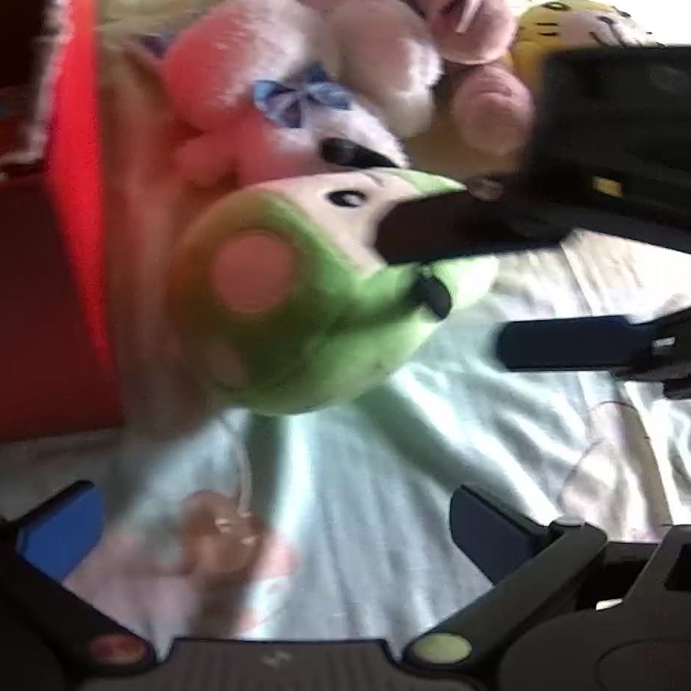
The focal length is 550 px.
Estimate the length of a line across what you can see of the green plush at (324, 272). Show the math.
Physical size ~ 6.8 cm
Endpoints: (279, 181), (379, 382)
Size in the image = sqrt((379 - 279)**2 + (382 - 181)**2) = 225 px
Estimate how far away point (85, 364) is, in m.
0.142
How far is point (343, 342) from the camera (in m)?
0.152
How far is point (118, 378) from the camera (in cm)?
19.9
